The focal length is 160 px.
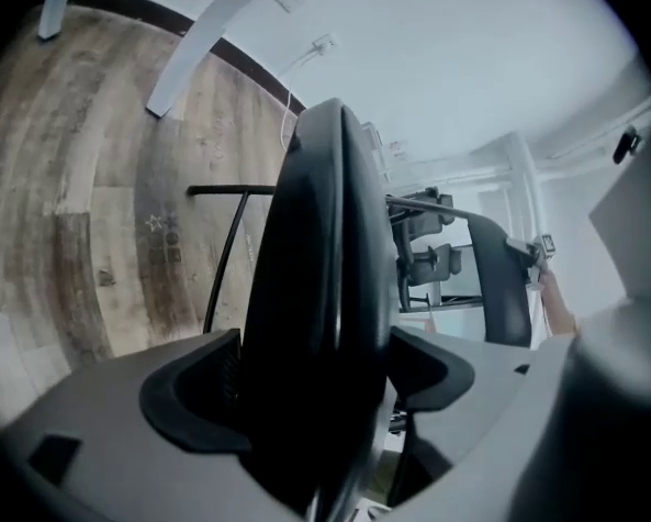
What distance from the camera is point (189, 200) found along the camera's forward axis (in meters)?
0.325

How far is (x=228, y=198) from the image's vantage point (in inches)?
17.09

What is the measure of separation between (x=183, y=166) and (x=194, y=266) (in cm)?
26.4

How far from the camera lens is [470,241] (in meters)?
1.766

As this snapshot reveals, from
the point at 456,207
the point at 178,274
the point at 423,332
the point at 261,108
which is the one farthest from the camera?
the point at 456,207

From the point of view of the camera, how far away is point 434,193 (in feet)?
3.817

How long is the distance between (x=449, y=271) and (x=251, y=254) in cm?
227.3

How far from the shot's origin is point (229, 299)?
0.419 meters

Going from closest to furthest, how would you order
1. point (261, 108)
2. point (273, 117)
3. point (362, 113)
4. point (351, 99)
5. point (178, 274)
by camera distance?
point (178, 274), point (261, 108), point (273, 117), point (351, 99), point (362, 113)

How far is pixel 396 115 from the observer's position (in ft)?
3.038

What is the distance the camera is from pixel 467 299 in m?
2.157

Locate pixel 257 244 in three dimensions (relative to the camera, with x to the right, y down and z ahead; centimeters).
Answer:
(-23.0, -5.4, 52.9)

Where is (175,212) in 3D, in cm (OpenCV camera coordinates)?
(-35.3, -11.0, 29.3)

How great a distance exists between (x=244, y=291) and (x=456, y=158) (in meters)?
2.662

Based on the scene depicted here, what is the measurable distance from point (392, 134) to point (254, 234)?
4.822 feet

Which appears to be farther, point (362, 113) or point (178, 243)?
point (362, 113)

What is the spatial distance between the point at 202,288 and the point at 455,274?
8.097 feet

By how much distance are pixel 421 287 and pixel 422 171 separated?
167.4 cm

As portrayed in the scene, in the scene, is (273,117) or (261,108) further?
(273,117)

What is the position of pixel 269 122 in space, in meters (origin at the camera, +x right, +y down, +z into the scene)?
(-0.261, -0.656, 0.609)

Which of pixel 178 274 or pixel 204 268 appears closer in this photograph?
pixel 178 274

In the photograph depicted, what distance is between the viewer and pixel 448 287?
7.595 feet

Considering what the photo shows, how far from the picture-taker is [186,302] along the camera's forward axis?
0.307m
